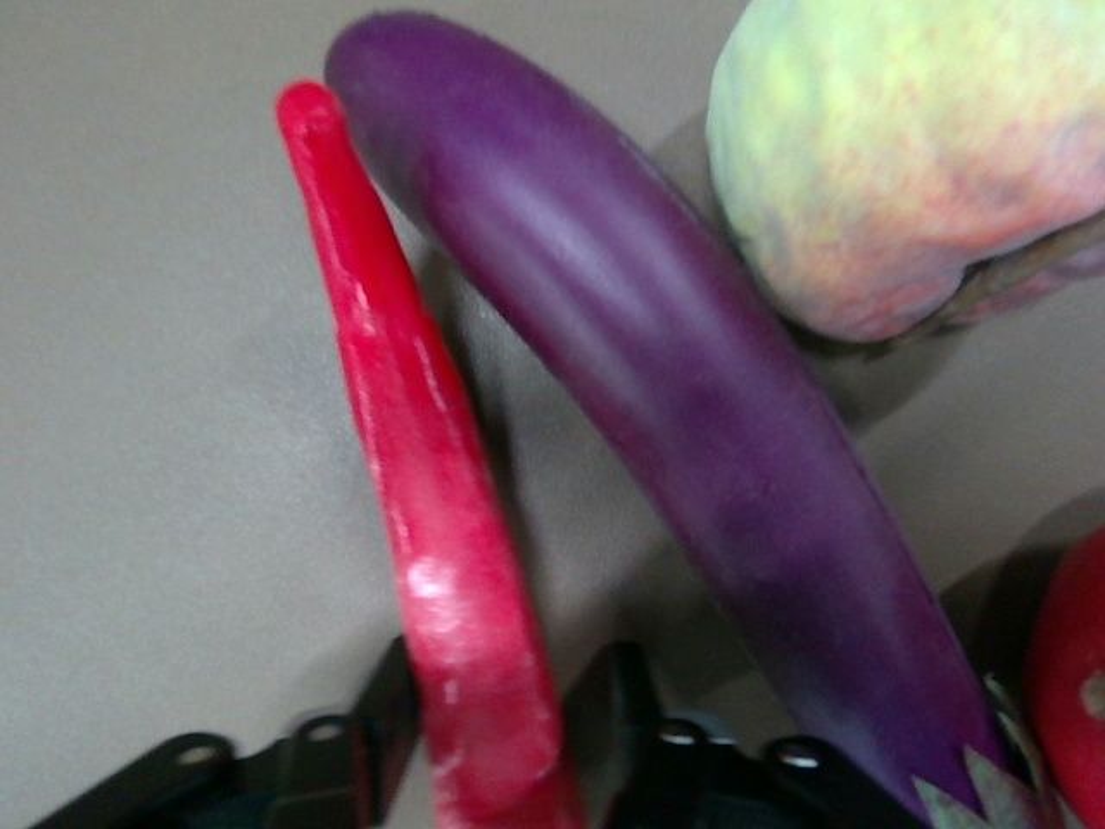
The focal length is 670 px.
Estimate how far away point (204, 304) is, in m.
0.153
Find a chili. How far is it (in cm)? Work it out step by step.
Position in the image: (425, 501)
Edges: (369, 471), (482, 445)
Span in pixels = √((482 − 369)² + (471 − 445)²) = 116 px
Real span ≈ 2.3 cm
Depth = focal length × real span / span in pixels = 670 × 2.3 / 116 = 13.3 cm
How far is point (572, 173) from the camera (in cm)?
11.0
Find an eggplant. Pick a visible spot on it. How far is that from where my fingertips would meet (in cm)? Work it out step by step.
Where the fingertips would meet: pixel (515, 675), depth ≈ 16.4 cm
Eggplant: pixel (691, 432), depth ≈ 11.4 cm
Ahead = object depth − fingertip depth = 11.4 − 16.4 = -5.0 cm
Right of the fingertips ≈ 3.3 cm
Down from the fingertips ≈ -6.0 cm
Total distance = √(ahead² + right² + down²) = √((-5.0)² + 3.3² + (-6.0)²) = 8.5 cm
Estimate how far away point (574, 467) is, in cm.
15.4
